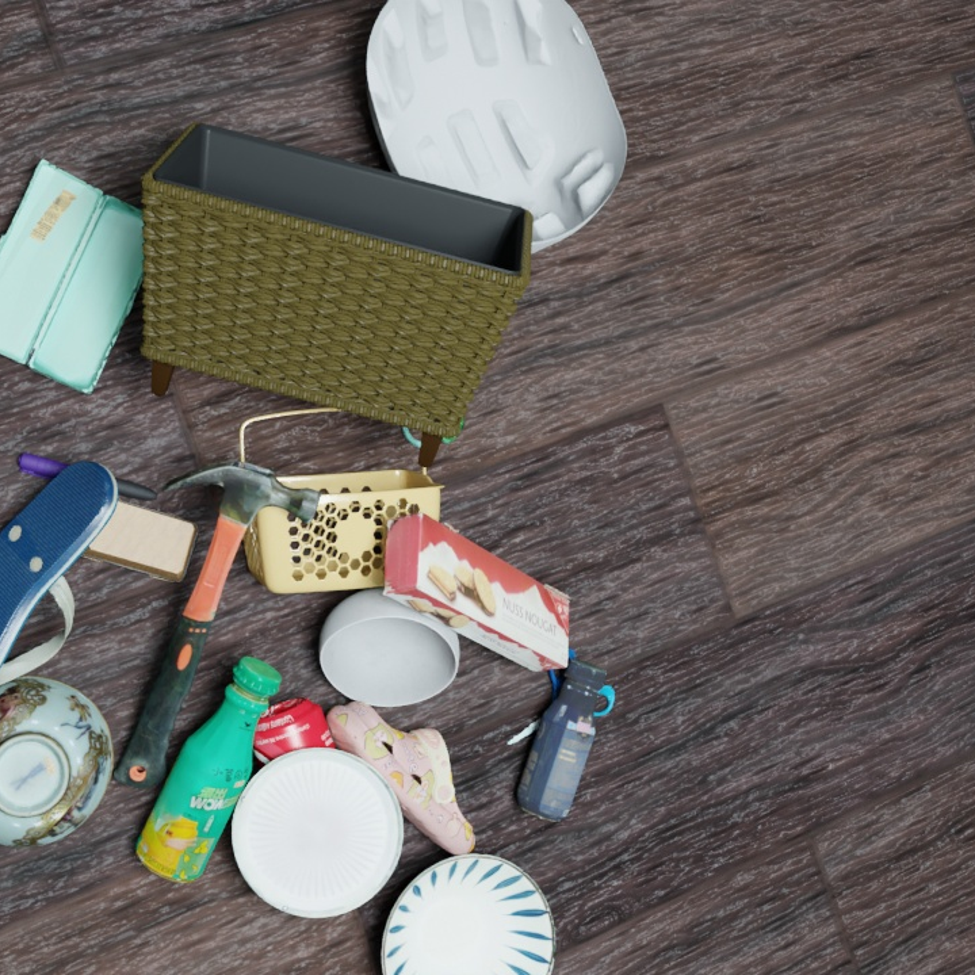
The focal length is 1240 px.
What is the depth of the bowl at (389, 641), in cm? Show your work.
Edge pixels: (318, 648), (460, 648)
Physical size parallel to the image plane ~ 13.7 cm
Size in pixels = 460 - 318 = 142 px
Depth = focal length * physical size / size in pixels = 1240 * 13.7 / 142 = 119.6 cm
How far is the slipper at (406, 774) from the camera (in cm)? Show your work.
Edge pixels: (333, 706), (472, 851)
Physical size parallel to the image plane ~ 19.5 cm
Size in pixels = sqrt((472 - 333)**2 + (851 - 706)**2) = 201 px
Depth = focal length * physical size / size in pixels = 1240 * 19.5 / 201 = 120.3 cm
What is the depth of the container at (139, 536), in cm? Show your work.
Edge pixels: (90, 543), (186, 571)
Physical size parallel to the image plane ~ 9.3 cm
Size in pixels = sqrt((186 - 90)**2 + (571 - 543)**2) = 100 px
Depth = focal length * physical size / size in pixels = 1240 * 9.3 / 100 = 115.3 cm
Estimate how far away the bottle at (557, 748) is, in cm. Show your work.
Edge pixels: (593, 665), (534, 815)
Physical size parallel to the image plane ~ 16.3 cm
Size in pixels = sqrt((593 - 534)**2 + (815 - 665)**2) = 161 px
Depth = focal length * physical size / size in pixels = 1240 * 16.3 / 161 = 125.5 cm
